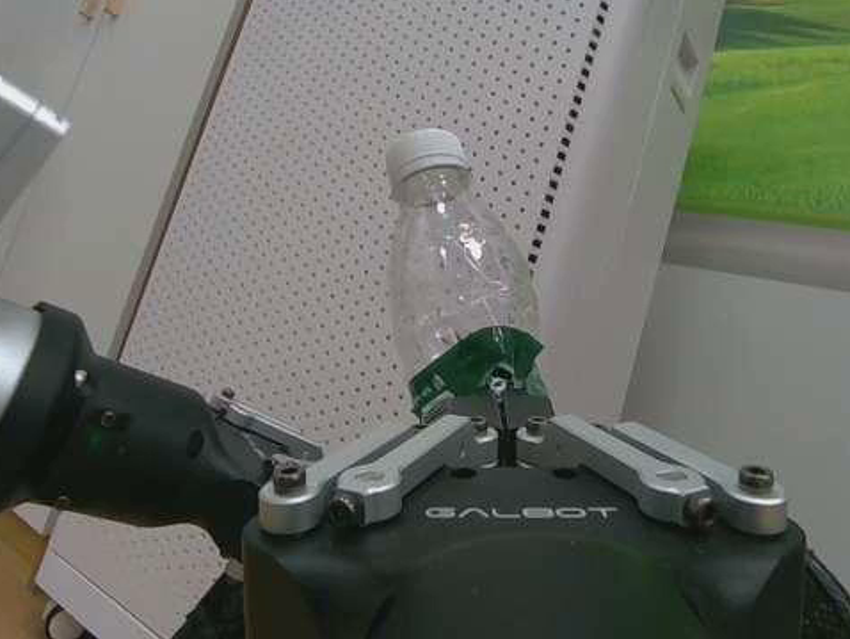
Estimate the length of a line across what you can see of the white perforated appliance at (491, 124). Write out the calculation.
Physical size ≈ 58.4 cm
Endpoints: (234, 59), (680, 172)
Size in pixels = √((680 − 234)² + (172 − 59)²) = 460 px
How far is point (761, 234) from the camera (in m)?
1.009
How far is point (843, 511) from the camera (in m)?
0.863
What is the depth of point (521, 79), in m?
0.667
